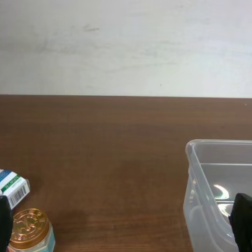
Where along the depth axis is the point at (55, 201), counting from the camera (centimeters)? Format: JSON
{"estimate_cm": 30.9}
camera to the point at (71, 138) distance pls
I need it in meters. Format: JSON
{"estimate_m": 0.440}
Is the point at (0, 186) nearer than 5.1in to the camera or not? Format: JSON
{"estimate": false}
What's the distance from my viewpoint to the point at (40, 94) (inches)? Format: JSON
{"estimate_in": 24.2}
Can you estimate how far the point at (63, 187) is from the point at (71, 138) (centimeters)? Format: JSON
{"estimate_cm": 12.6}
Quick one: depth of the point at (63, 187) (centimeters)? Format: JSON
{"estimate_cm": 33.2}
